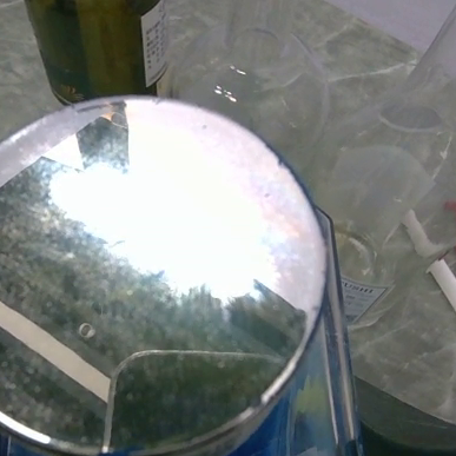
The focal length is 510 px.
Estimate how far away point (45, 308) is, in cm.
6.9
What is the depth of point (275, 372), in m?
0.07
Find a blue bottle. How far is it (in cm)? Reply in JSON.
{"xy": [133, 285], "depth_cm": 7.1}
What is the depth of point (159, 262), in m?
0.07
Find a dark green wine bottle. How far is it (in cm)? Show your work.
Position in the image: (101, 38)
Edges: (40, 51), (166, 51)
Apparent span = 166 - 40 = 126 px
True span ≈ 6.8 cm
Depth = focal length * true span / apparent span = 510 * 6.8 / 126 = 27.5 cm
